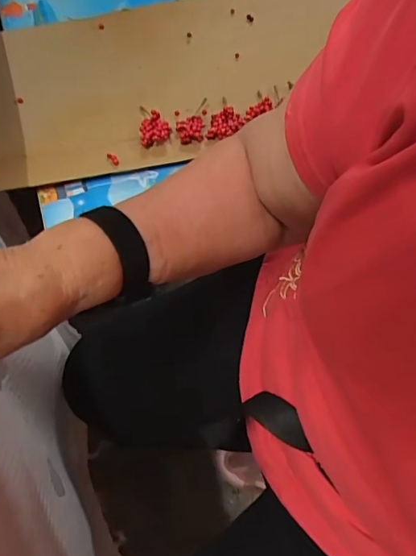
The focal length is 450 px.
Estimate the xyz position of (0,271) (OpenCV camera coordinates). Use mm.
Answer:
(-122, -4, 261)

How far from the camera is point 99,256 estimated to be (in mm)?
286

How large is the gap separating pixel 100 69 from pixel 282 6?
35.2 cm

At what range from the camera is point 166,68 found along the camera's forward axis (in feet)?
2.476

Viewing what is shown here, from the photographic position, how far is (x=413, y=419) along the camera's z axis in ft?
0.726

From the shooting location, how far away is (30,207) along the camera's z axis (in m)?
0.865

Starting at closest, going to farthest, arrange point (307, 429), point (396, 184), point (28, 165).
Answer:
point (396, 184) → point (307, 429) → point (28, 165)

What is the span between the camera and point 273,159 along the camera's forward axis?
304mm

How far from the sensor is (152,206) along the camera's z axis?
313 mm

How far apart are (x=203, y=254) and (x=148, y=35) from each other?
608mm

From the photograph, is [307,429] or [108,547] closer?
[307,429]

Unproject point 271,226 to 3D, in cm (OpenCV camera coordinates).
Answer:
(4.8, -3.9, 34.8)

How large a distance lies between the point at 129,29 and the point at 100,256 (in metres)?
0.651

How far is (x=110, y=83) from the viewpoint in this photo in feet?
2.393

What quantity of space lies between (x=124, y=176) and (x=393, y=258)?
1.716 ft

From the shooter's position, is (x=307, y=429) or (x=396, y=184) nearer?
(x=396, y=184)

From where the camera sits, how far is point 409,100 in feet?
0.611

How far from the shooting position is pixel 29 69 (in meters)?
0.717

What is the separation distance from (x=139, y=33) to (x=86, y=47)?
0.314 ft

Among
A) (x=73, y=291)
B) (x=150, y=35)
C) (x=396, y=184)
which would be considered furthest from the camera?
(x=150, y=35)

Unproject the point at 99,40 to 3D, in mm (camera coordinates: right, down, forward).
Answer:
(-185, -402, 765)

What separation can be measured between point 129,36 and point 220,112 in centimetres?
23.0
